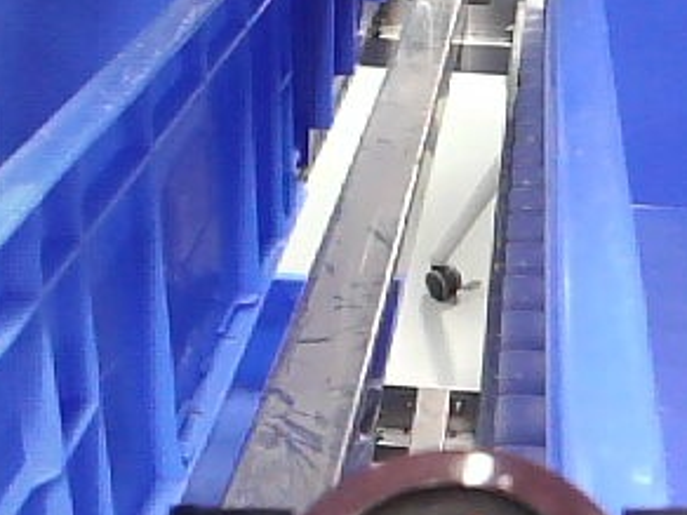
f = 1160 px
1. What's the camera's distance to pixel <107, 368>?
34.6 cm
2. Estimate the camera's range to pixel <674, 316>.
50.3 cm
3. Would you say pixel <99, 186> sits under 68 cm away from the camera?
yep
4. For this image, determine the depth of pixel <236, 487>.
41.0 cm
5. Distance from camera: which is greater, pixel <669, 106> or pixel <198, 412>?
pixel <669, 106>
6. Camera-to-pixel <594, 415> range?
20.3 cm
